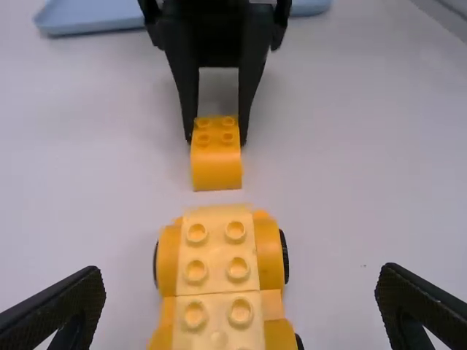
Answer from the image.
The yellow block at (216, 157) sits 10cm from the gripper's fingertips.
